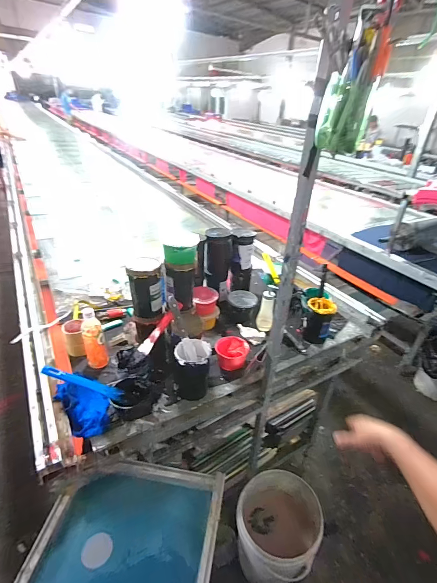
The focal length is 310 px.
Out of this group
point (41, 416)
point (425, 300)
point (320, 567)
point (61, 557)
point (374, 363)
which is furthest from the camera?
point (374, 363)

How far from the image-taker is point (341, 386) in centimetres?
202.4

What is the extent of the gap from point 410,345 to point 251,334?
144.1 cm

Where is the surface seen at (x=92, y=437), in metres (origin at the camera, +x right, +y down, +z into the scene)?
(-0.344, 0.406, 0.865)

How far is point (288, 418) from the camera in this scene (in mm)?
1549

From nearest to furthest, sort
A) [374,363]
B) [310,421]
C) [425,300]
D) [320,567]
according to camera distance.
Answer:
[320,567] < [310,421] < [425,300] < [374,363]

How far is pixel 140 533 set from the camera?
771mm

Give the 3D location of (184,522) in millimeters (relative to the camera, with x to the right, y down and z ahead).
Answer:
(-85, 602, 783)

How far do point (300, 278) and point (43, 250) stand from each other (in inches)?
58.61

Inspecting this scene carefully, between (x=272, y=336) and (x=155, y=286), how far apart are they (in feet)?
1.29

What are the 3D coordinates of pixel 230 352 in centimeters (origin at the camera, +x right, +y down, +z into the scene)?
(4.4, 21.9, 108.1)

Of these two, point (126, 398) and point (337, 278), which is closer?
point (126, 398)

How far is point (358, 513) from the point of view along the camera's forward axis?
1423 millimetres

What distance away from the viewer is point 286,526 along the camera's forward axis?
1237mm

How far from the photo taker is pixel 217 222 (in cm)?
239.1

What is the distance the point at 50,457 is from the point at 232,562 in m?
0.97

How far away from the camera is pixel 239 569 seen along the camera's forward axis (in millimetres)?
1219

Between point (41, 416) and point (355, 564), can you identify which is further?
point (355, 564)

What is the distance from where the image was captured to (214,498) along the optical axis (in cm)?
80.5

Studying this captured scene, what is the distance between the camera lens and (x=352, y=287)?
236.1 centimetres

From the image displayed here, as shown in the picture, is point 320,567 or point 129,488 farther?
point 320,567

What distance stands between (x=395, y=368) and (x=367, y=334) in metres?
1.14

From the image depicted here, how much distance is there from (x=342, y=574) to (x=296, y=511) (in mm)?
305
